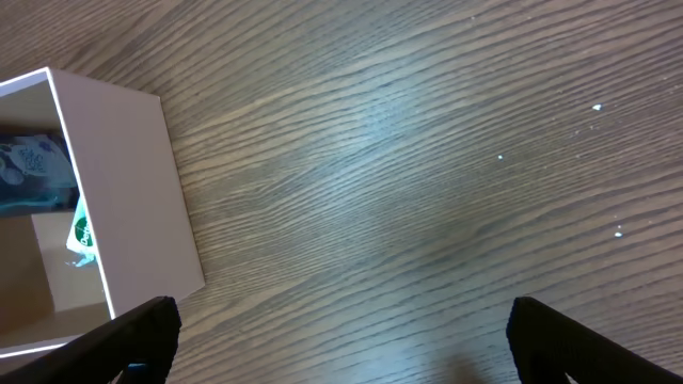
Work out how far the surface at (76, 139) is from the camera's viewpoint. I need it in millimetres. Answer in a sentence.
In this image, the depth of the surface at (76, 139) is roughly 231 millimetres.
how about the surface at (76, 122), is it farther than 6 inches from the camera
Yes
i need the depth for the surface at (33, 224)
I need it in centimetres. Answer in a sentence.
The depth of the surface at (33, 224) is 36.5 centimetres.
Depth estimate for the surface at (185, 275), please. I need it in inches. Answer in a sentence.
The surface at (185, 275) sits 11.9 inches from the camera.
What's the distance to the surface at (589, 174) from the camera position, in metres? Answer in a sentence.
The camera sees the surface at (589, 174) at a depth of 0.260 metres.
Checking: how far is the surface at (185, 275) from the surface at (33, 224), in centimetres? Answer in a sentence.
distance from the surface at (185, 275) to the surface at (33, 224) is roughly 20.3 centimetres
